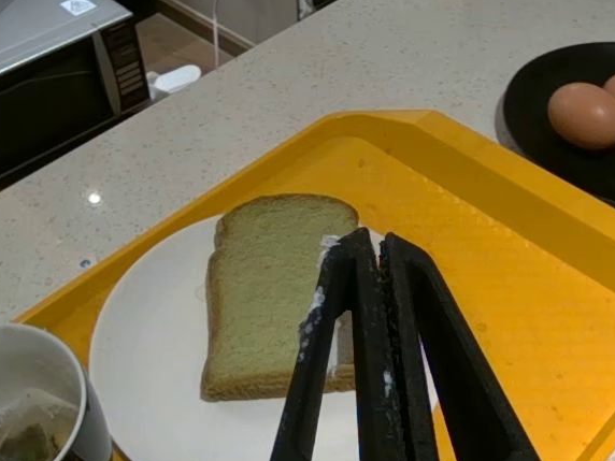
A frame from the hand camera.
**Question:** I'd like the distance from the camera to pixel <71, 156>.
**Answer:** approximately 55.4 cm

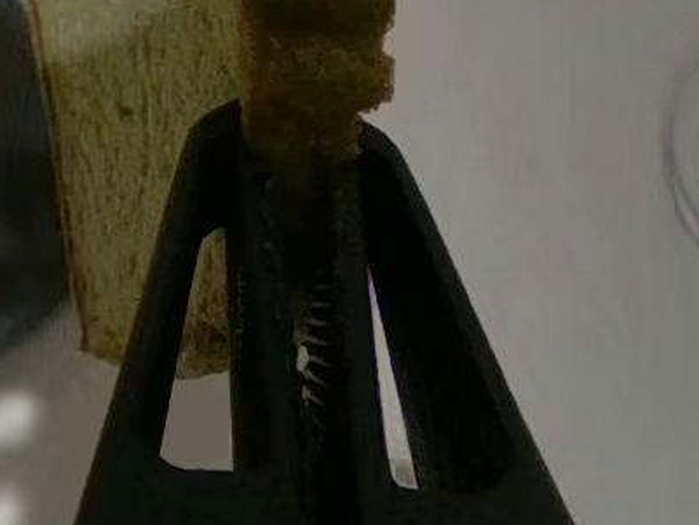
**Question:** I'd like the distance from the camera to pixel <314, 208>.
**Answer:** approximately 11.5 cm

